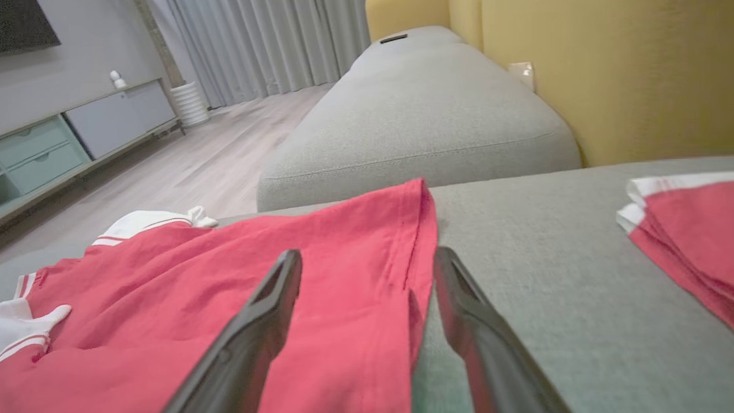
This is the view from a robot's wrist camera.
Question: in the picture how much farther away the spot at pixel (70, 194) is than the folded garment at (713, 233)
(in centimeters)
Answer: 193.2

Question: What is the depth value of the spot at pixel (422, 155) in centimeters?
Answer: 51.7

